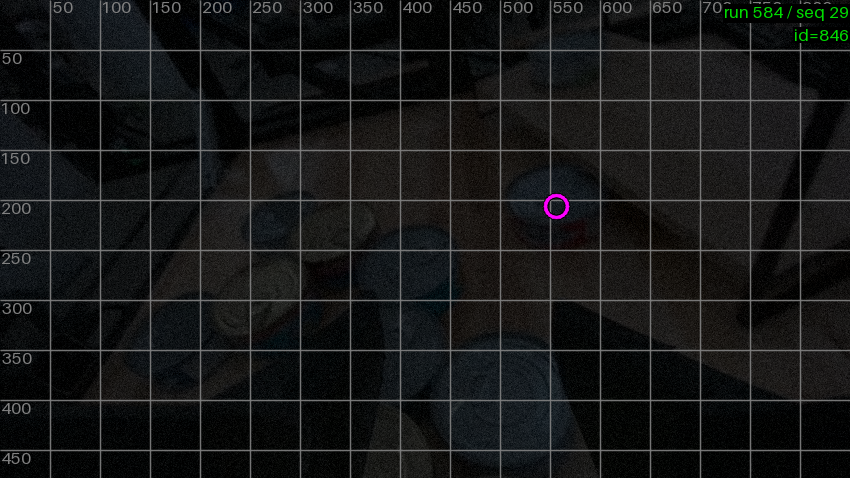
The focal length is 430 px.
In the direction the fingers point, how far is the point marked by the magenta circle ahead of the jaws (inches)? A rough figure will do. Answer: 10
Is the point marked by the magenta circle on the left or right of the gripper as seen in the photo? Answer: right
